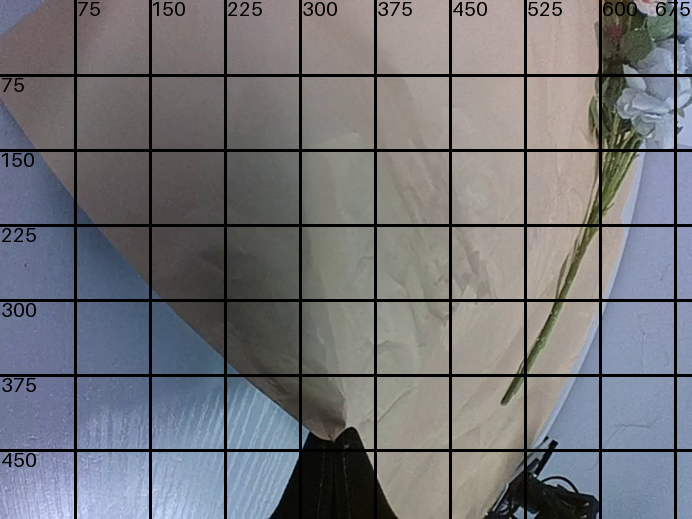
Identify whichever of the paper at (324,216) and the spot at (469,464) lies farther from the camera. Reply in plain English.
The farther one is the spot at (469,464).
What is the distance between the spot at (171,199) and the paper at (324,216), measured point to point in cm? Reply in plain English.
My estimate is 4.4 cm.
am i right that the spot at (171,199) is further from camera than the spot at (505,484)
No.
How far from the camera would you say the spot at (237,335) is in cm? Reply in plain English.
Its depth is about 9.7 cm.
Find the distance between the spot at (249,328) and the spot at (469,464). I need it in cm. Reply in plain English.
Roughly 28.6 cm.
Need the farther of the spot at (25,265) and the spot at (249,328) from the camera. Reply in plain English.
The spot at (249,328) is more distant.
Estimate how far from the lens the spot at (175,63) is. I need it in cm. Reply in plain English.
The depth is 6.8 cm.
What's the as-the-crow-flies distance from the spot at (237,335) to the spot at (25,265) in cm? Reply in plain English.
The distance is about 5.8 cm.
